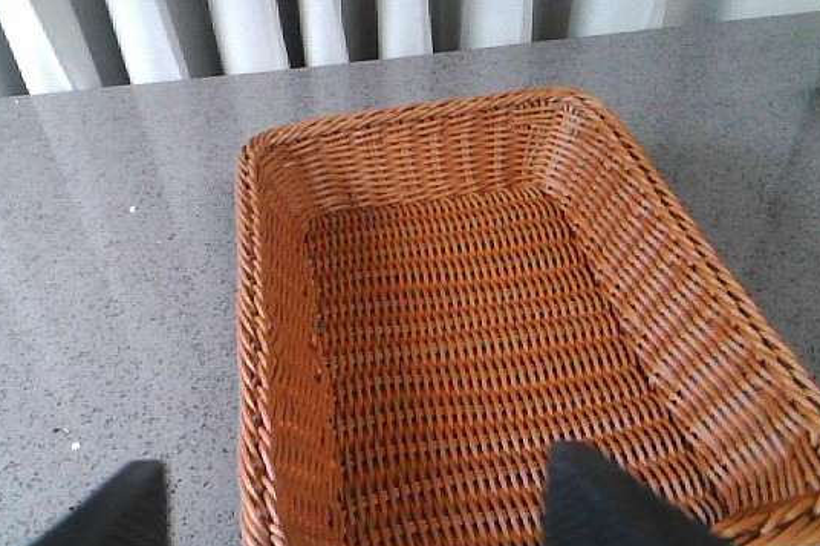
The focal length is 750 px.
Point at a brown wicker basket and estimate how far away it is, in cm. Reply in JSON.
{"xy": [291, 372], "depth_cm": 36.9}
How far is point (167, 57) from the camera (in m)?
0.683
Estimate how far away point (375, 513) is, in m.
0.344
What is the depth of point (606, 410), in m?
0.377
